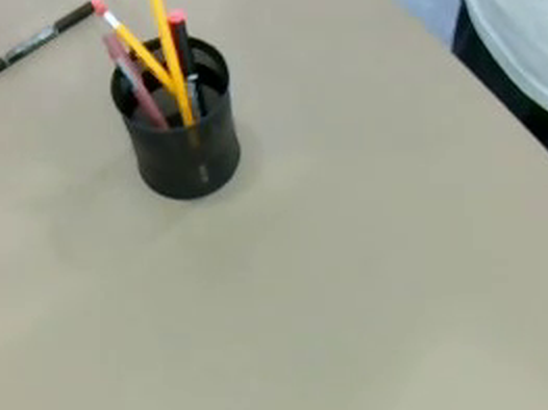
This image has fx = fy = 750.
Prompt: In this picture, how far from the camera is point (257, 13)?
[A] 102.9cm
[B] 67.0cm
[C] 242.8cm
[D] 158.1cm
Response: B

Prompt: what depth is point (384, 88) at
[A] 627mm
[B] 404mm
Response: A

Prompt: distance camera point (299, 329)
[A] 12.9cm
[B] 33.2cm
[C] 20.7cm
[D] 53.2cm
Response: D

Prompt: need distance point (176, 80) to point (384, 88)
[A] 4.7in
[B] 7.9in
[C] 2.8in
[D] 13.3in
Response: B

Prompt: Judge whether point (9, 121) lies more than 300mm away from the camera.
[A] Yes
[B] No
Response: A

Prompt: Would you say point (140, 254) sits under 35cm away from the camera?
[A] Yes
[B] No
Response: B

